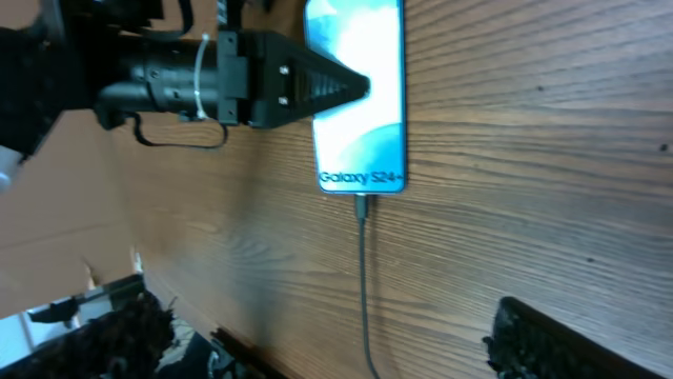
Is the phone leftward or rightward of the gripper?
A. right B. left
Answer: A
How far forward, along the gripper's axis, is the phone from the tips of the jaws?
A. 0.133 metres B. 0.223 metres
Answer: B
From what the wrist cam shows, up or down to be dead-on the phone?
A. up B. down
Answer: A
